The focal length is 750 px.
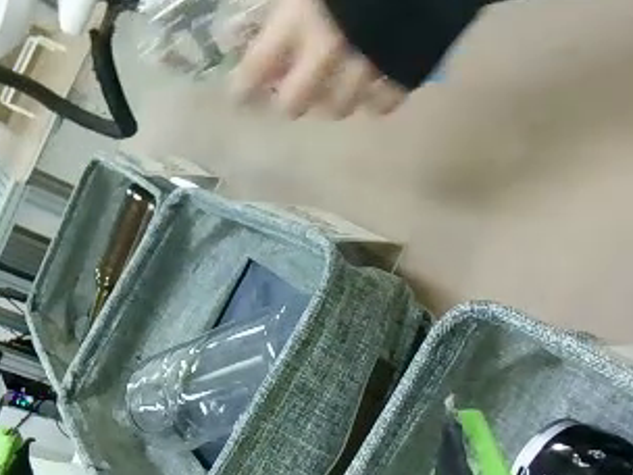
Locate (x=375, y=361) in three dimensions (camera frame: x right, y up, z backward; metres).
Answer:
(0.035, -0.071, -0.431)

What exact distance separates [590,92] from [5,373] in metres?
2.18

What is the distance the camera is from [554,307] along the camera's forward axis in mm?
400

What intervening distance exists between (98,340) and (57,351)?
17.4cm

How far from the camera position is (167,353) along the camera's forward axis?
0.65m

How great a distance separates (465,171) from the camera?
49.5cm

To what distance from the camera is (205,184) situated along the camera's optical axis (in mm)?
777

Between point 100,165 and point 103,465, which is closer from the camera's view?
point 103,465

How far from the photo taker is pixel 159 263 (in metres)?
0.65

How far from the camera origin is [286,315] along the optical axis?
58.1 centimetres

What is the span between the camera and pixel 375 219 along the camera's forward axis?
1.807ft

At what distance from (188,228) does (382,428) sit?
0.35 m

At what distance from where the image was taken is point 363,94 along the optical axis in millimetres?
396

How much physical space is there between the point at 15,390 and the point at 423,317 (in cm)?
214.8

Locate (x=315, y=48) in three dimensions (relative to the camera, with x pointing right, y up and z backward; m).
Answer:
(0.001, 0.097, -0.381)

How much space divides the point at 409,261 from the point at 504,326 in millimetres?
177

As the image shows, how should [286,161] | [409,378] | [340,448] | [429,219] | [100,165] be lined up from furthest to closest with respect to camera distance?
[100,165], [286,161], [429,219], [340,448], [409,378]

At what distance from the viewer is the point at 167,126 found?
0.95 metres

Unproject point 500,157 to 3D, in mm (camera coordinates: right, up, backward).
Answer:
(119, 51, -475)

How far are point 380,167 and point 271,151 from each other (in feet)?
0.56

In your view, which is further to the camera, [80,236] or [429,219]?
[80,236]

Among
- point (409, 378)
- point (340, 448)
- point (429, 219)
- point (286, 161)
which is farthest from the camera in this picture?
point (286, 161)

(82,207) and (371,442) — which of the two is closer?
(371,442)
